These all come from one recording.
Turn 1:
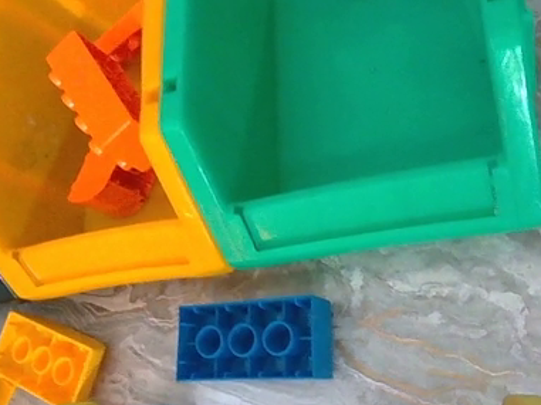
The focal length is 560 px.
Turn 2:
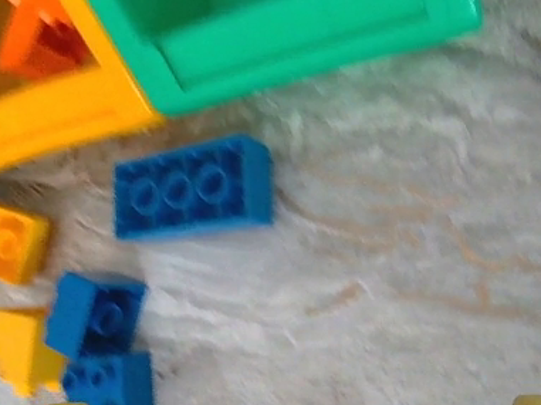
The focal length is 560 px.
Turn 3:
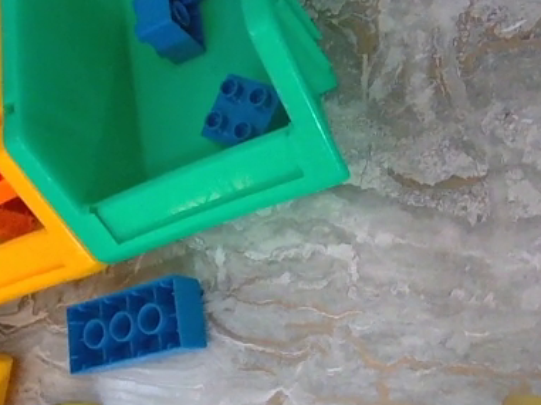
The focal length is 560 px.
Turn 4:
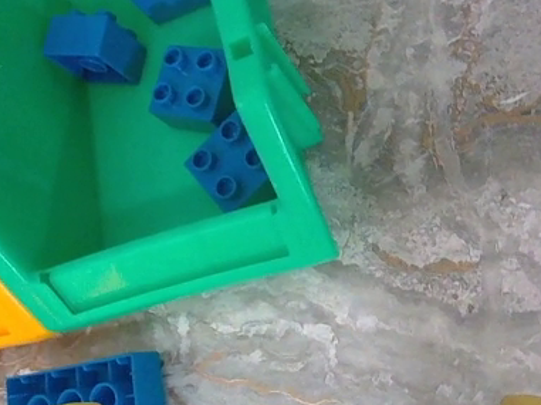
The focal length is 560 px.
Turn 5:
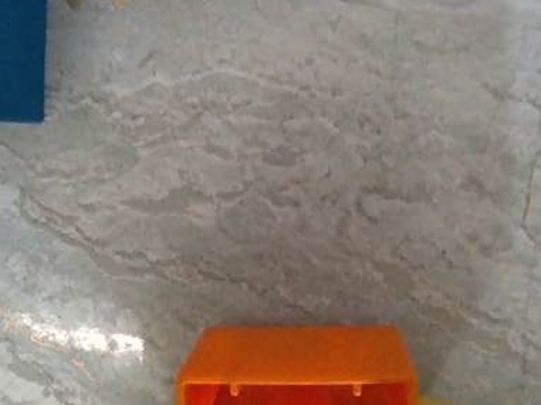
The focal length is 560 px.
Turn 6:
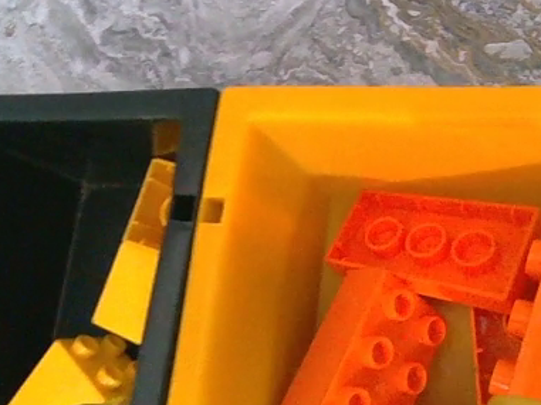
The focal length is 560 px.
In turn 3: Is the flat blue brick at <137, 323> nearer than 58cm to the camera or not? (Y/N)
Y
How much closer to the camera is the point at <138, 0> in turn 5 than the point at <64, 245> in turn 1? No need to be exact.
16cm
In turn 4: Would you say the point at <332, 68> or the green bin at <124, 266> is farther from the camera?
the point at <332, 68>
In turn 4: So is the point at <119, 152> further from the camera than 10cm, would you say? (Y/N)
Y
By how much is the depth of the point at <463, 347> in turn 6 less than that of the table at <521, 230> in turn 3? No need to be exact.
3cm
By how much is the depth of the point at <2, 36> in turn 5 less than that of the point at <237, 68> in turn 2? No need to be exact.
11cm
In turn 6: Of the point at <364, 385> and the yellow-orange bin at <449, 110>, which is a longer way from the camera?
the point at <364, 385>
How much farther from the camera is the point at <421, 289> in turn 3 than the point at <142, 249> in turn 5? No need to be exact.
12cm
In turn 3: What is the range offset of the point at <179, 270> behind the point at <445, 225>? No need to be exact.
5cm
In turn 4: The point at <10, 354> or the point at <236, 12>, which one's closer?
the point at <236, 12>
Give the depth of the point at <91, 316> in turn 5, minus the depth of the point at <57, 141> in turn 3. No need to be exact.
-14cm
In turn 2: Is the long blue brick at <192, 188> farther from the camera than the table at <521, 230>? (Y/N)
Y
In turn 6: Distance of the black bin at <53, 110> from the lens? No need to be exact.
18cm
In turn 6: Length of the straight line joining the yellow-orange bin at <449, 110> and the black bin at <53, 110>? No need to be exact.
12cm
